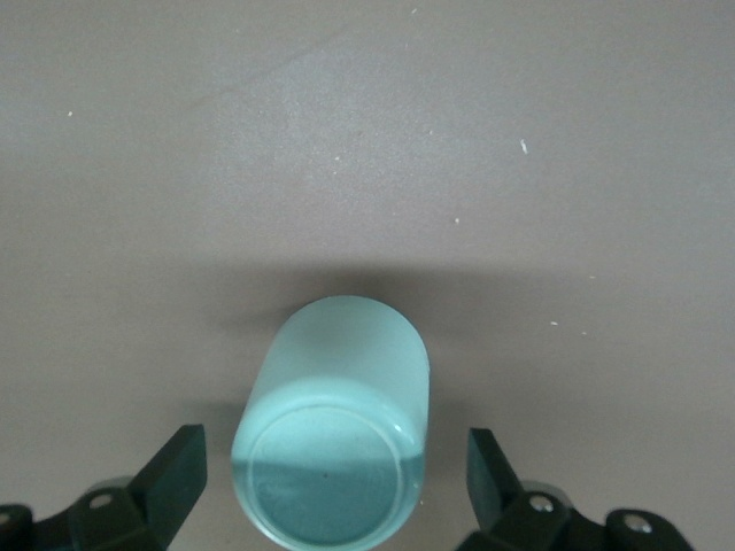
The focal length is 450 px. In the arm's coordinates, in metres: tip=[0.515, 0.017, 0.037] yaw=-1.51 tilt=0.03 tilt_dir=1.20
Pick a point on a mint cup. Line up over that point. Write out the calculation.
Mint cup: pixel (334, 426)
Where the gripper would land: (341, 438)
Gap right in the picture ≈ 0.001 m
Gap up in the picture ≈ 0.023 m
Picture right, in the arm's axes = (cos(yaw), sin(yaw)) = (cos(-1.51), sin(-1.51)) = (0.061, -0.998)
Picture up, in the arm's axes = (-sin(yaw), cos(yaw)) = (0.998, 0.061)
Move = gap right * picture right + gap up * picture up = 0.001 * (0.061, -0.998) + 0.023 * (0.998, 0.061) = (0.023, 0.000) m
New position = tip + move = (0.515, 0.017) + (0.023, 0.000) = (0.538, 0.017) m
Length of the move = sqrt(0.023^2 + 0.000^2) = 0.023 m
Already lined up (within 0.02 m)? 0.023 >= 0.02, so no
